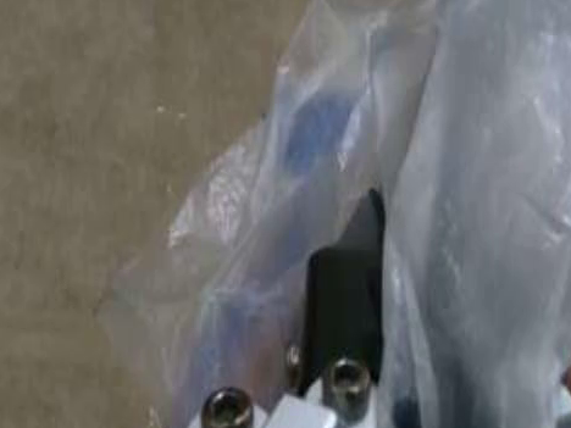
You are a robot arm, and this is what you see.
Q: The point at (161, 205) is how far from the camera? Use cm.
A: about 68.2 cm
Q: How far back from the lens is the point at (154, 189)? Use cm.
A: about 69.2 cm
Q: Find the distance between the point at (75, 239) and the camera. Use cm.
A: about 62.4 cm
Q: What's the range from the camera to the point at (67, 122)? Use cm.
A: about 70.3 cm
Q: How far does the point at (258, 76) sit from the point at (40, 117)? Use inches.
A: about 11.7 in
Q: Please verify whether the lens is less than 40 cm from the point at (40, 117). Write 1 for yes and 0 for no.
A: 0
